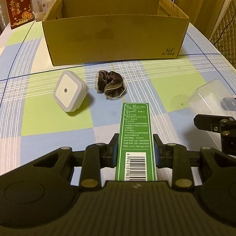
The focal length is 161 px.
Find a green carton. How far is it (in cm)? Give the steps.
Location: (136, 132)
Edge pixels: (118, 142), (153, 142)
Size in pixels = 153 − 118 = 35 px
Physical size ≈ 2.8 cm
Distance from the camera = focal length × physical size ÷ size in pixels = 161 × 2.8 ÷ 35 = 12.9 cm
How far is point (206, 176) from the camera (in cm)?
7.3
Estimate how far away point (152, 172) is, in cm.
10.0
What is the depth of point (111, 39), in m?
0.340
